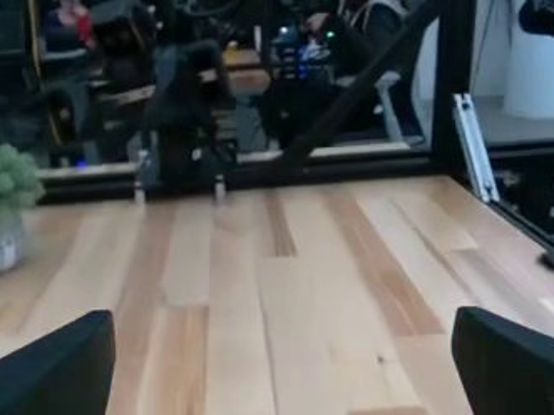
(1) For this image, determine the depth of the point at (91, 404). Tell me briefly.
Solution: From the viewpoint of this photo, the point at (91, 404) is 3.5 in away.
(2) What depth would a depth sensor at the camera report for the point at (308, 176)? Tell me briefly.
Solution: The depth of the point at (308, 176) is 29.7 in.
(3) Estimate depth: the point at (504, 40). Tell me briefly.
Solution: The z-distance from the camera to the point at (504, 40) is 147.6 in.
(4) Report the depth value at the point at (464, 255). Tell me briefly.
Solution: The distance from the camera to the point at (464, 255) is 20.9 in.
